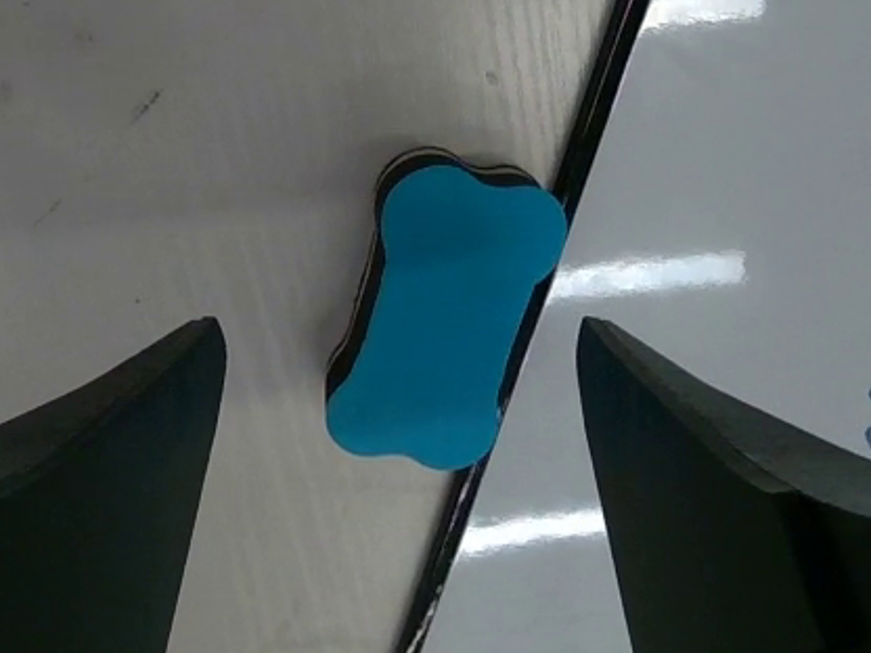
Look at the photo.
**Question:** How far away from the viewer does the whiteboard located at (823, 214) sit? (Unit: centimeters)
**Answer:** 20.1 cm

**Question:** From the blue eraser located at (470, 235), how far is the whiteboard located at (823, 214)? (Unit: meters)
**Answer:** 0.093 m

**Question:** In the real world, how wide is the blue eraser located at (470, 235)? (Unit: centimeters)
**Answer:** 3.6 cm

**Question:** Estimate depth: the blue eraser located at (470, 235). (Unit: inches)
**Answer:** 6.9 in

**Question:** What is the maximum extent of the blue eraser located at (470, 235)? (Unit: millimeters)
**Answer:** 69 mm

